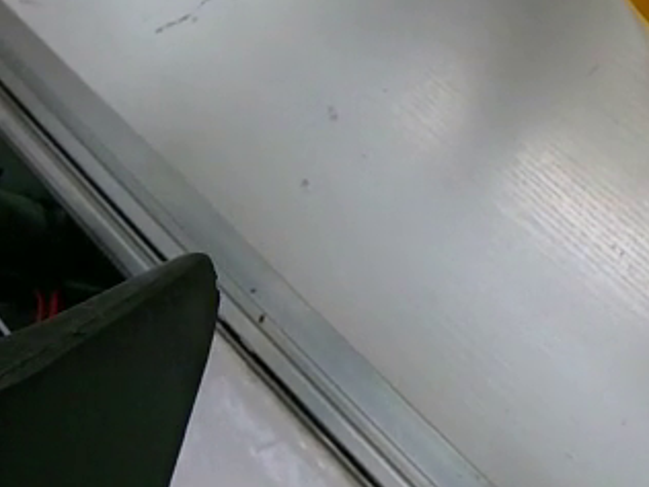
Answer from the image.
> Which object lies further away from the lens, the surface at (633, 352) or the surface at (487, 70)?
surface at (487, 70)
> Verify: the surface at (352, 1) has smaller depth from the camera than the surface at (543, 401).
no
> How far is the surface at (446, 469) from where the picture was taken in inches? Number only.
15.1
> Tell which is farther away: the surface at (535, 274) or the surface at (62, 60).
surface at (62, 60)
